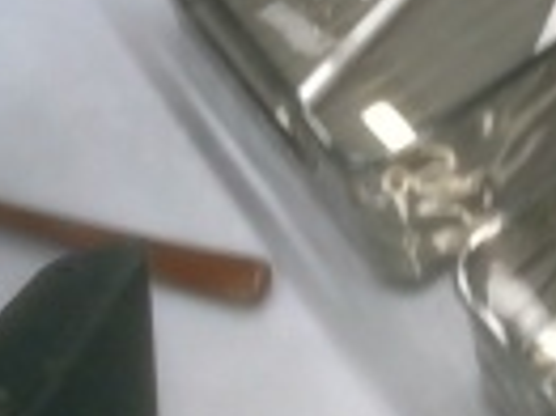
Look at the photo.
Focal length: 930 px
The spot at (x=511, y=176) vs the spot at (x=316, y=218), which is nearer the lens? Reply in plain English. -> Weighing the spot at (x=511, y=176) against the spot at (x=316, y=218) for camera distance, the nearer is the spot at (x=511, y=176).
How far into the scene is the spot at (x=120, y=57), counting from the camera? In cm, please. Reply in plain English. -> The distance between the camera and the spot at (x=120, y=57) comes out to 35 centimeters.
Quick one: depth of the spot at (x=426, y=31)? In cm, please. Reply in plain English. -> In camera coordinates, the spot at (x=426, y=31) has a depth of 32 centimeters.
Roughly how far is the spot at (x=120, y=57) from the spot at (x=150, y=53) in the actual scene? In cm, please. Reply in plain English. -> Going straight from the spot at (x=120, y=57) to the spot at (x=150, y=53) covers 1 centimeter.
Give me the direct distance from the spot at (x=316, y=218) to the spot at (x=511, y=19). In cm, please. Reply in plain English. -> The distance of the spot at (x=316, y=218) from the spot at (x=511, y=19) is about 10 centimeters.
